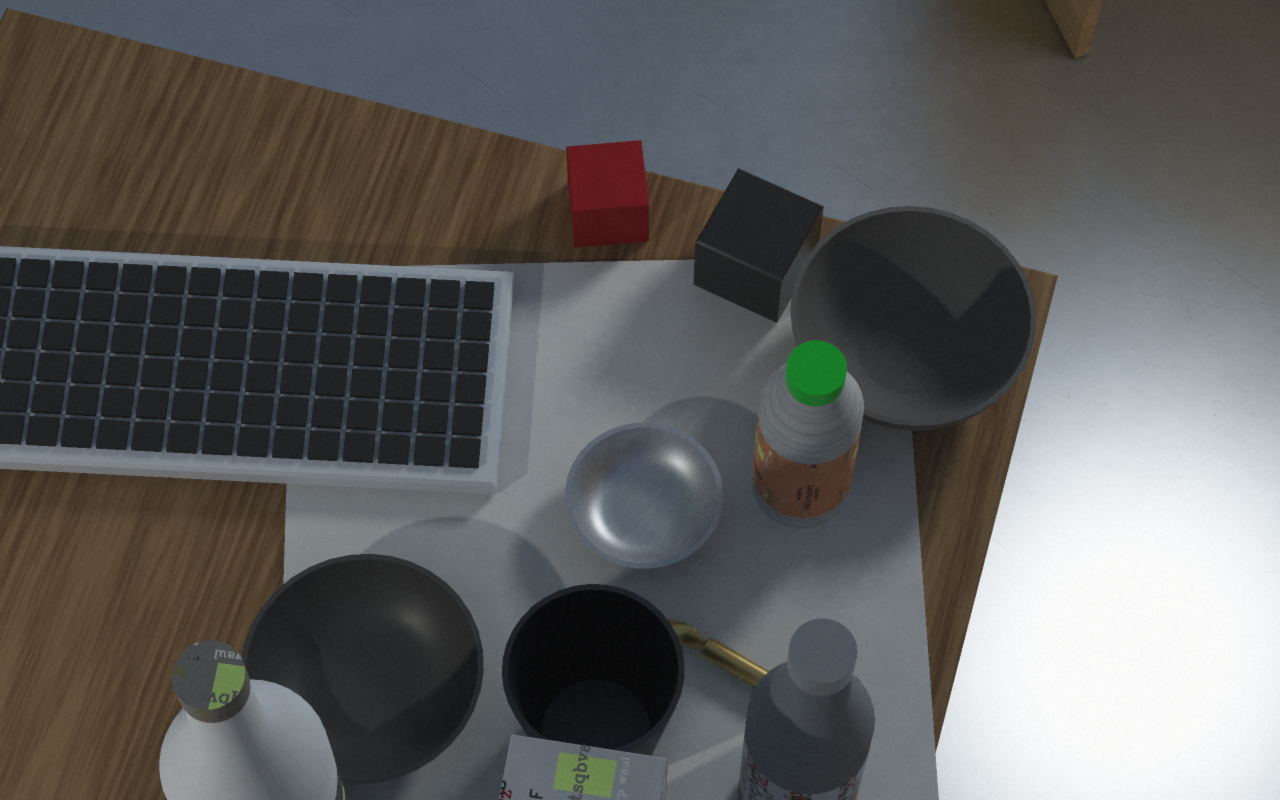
For this image, determine the depth of the bowl at [372, 660]. -> 1.44 meters.
The bottle at [808, 721] further away than the cube at [608, 193]? Return a boolean. -> False
depth from camera for the surface at [679, 655] -> 1.34 meters.
Answer this for the image: the surface at [1080, 53] closer to the camera than the surface at [21, 82]? Return a boolean. -> False
What is the depth value of the surface at [911, 269]? -> 1.53 meters.
what depth is the surface at [332, 715] at -> 1.43 meters.
